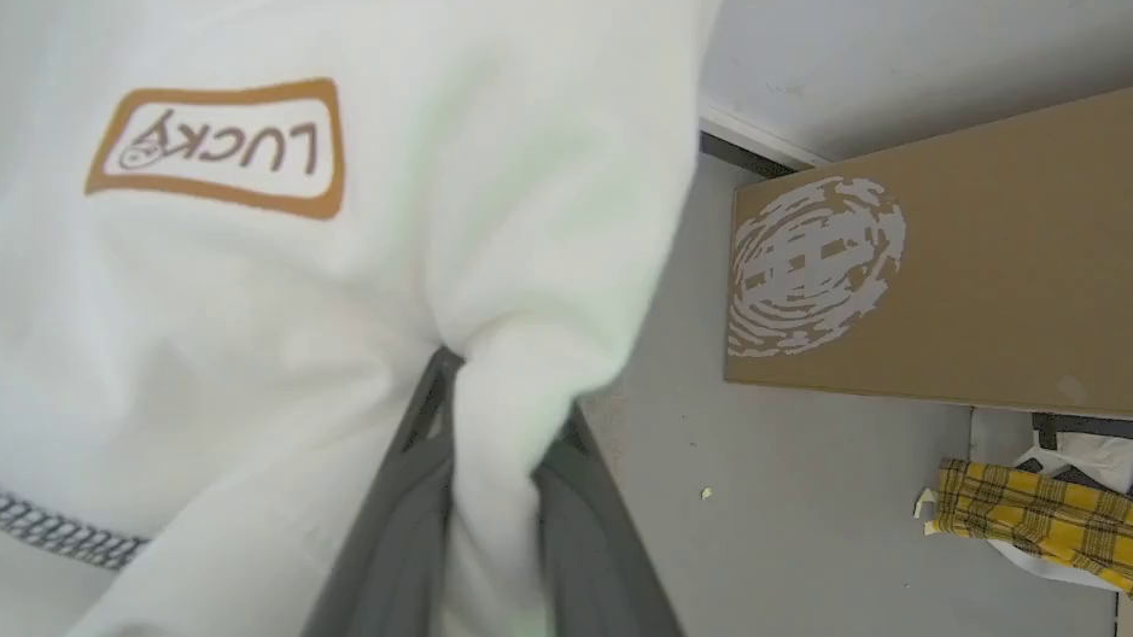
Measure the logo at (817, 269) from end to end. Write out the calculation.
True size ≈ 18.2 cm
Edges: (813, 347), (822, 179)
Size in pixels = √((822 − 813)² + (347 − 179)²) = 168 px
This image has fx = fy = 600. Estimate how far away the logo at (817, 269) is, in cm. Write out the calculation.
Depth = focal length × true size ÷ size in pixels = 600 × 18.2 ÷ 168 = 65.0 cm
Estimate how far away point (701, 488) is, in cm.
67.2
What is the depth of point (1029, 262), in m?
0.48
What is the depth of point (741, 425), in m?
0.71
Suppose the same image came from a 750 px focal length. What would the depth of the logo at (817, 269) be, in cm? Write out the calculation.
Depth = focal length × true size ÷ size in pixels = 750 × 18.2 ÷ 168 = 81.2 cm
